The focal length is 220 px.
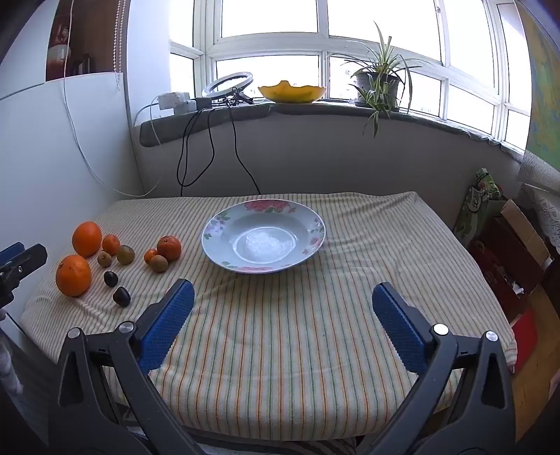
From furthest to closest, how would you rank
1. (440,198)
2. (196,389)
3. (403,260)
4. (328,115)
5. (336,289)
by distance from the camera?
(440,198), (328,115), (403,260), (336,289), (196,389)

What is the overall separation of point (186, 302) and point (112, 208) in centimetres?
55.6

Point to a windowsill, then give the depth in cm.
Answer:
[315, 108], 50.2 cm

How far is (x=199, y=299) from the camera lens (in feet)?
0.773

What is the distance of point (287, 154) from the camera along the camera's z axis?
56.8 centimetres

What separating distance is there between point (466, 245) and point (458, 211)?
0.140 meters

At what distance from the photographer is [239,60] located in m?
1.045

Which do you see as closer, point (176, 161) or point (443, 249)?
point (443, 249)

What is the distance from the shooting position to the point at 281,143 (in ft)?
1.809

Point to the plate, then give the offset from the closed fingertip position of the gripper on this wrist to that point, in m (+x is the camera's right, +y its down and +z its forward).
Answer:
[263, 235], offset (-0.031, -0.014, 0.213)

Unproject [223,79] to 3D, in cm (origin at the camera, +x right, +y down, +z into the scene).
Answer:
(-29.4, -71.9, 89.1)

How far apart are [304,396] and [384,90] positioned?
56.5 cm

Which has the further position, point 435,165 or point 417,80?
point 417,80

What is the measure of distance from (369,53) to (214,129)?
1.128 m

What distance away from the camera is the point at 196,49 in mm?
848

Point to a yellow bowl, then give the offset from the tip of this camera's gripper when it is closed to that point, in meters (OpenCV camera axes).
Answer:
[292, 91], offset (0.026, -0.369, 0.351)

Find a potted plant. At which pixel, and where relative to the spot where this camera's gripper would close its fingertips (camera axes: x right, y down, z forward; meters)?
[379, 82], offset (0.223, -0.356, 0.252)

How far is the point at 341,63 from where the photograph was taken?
1019mm

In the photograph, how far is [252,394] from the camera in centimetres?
14.3

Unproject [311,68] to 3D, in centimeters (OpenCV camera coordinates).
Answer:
(17.9, -93.2, 106.6)

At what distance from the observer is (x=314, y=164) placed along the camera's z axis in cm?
58.1
